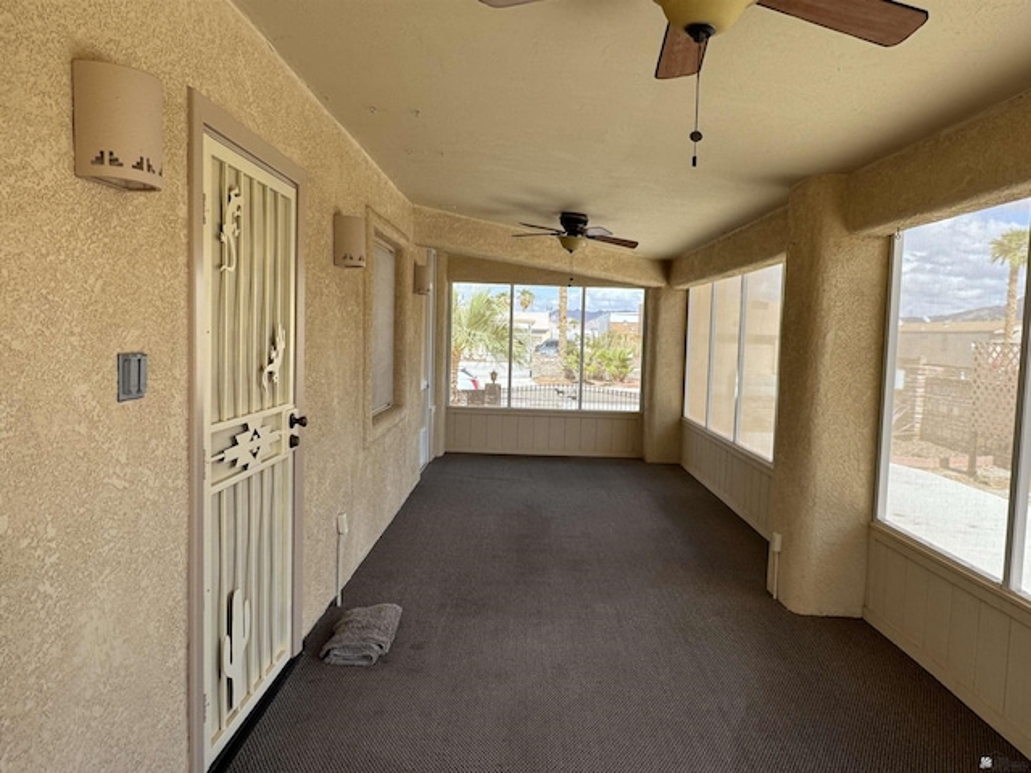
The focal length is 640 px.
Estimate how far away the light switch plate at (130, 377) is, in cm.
158.6
